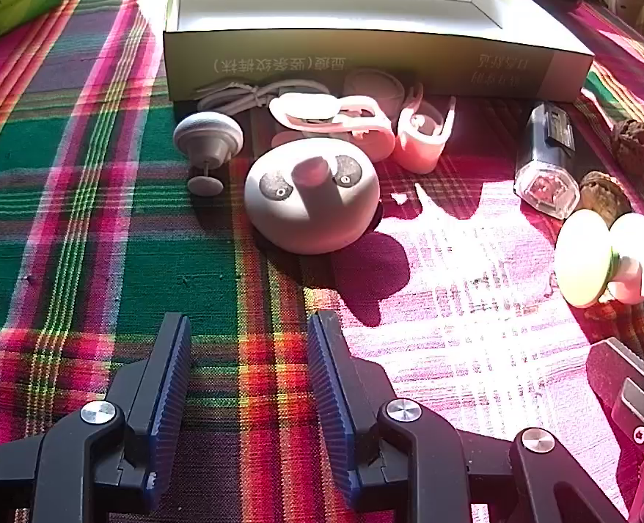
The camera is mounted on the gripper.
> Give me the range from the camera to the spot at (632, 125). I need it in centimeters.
The camera is 19.5 cm from the spot at (632, 125).
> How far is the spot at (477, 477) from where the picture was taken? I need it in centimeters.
7.3 cm or so.
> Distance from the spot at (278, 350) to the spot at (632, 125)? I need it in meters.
0.216 m or so.
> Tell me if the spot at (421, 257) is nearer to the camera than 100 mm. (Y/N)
N
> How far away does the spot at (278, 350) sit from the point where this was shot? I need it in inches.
I'd say 5.1 in.
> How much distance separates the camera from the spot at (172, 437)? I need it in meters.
Estimated at 0.082 m.
